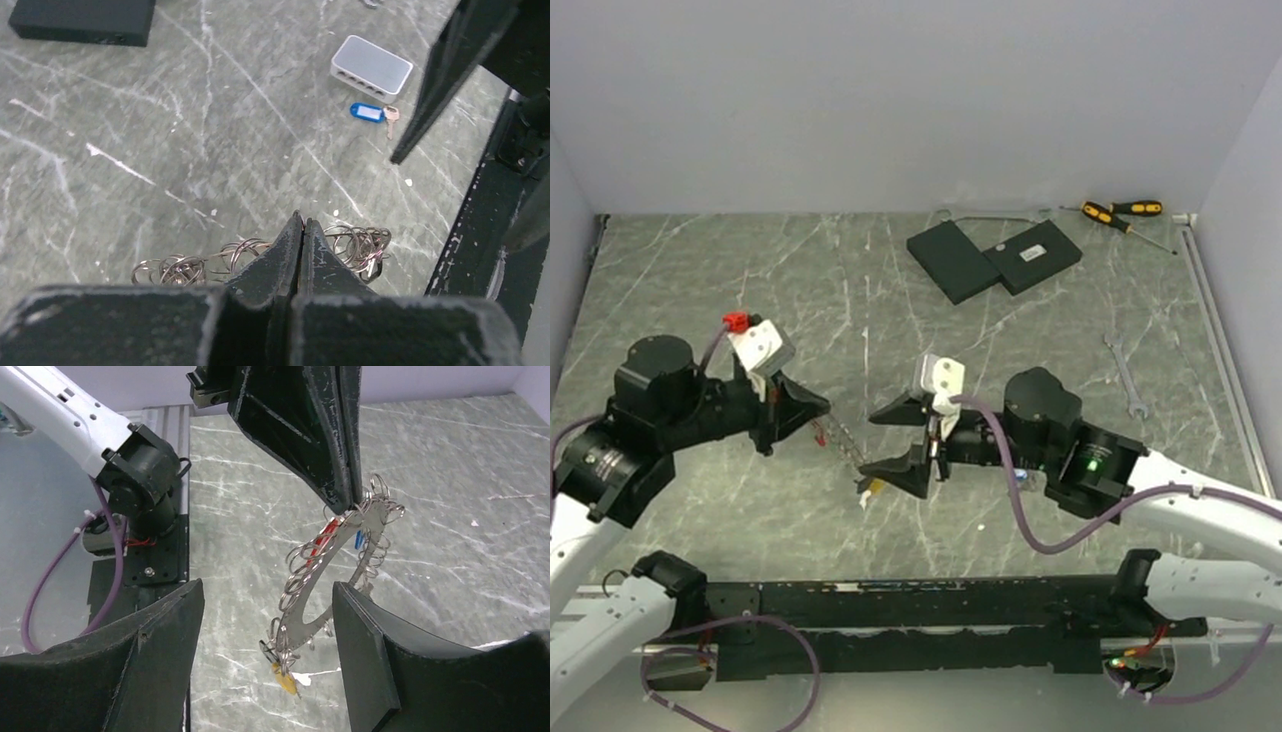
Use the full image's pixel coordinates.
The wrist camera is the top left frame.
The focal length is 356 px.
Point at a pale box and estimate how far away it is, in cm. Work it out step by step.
Location: (372, 66)
Endpoints: (336, 52), (403, 86)
Apparent span = √((403 - 336)² + (86 - 52)²) = 75 px
Actual span ≈ 10.5 cm
Depth = focal length · actual span / apparent span = 356 · 10.5 / 75 = 49.8 cm
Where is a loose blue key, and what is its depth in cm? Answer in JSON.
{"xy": [369, 112], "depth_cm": 48.8}
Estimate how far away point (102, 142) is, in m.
0.422
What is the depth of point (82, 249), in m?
0.371
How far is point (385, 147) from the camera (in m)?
0.475
